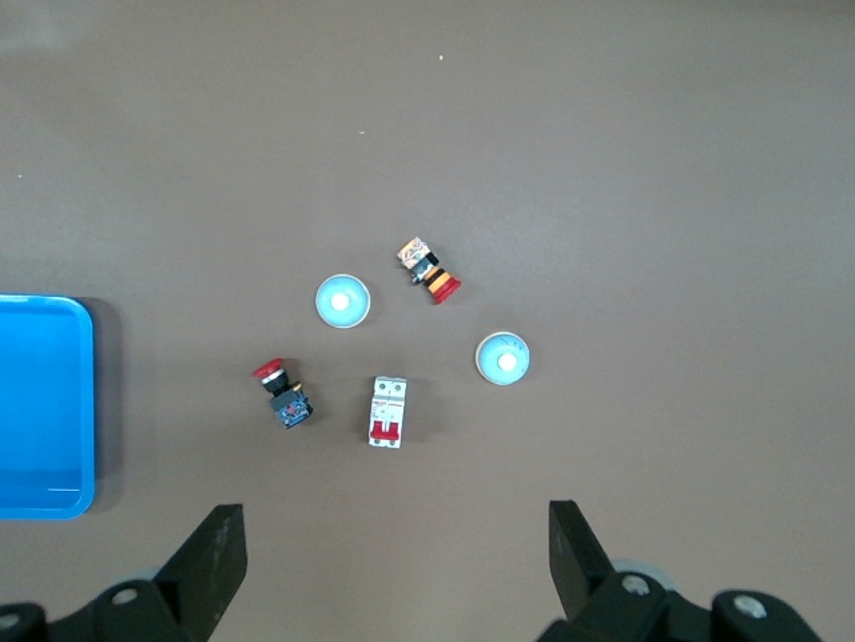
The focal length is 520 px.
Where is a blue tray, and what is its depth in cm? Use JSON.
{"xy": [46, 331], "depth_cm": 61.1}
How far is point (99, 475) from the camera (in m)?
0.63
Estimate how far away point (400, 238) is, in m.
0.62
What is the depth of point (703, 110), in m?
0.62
